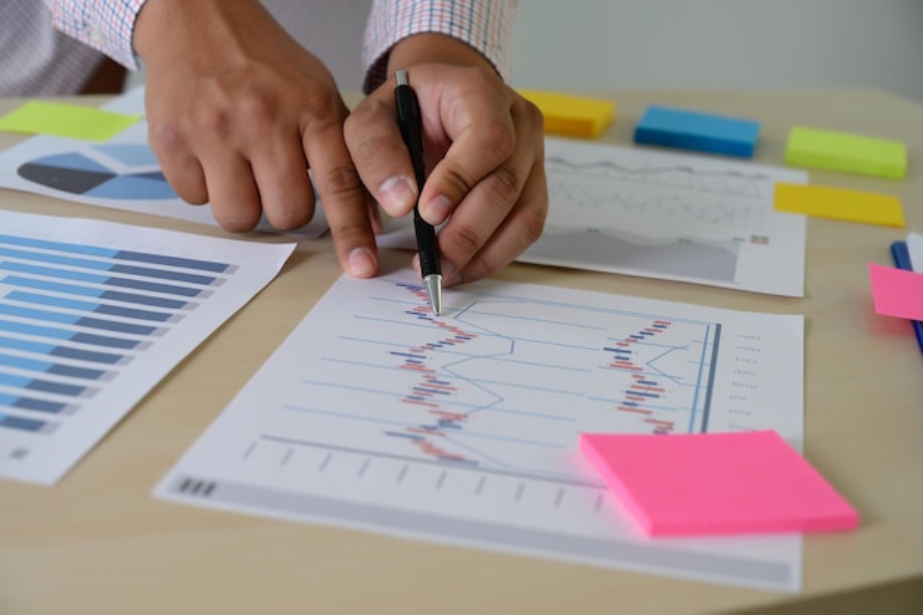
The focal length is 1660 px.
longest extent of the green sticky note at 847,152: 66 millimeters
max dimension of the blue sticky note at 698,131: 68 millimeters
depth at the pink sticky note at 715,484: 593 millimeters
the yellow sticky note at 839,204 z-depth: 859 millimeters
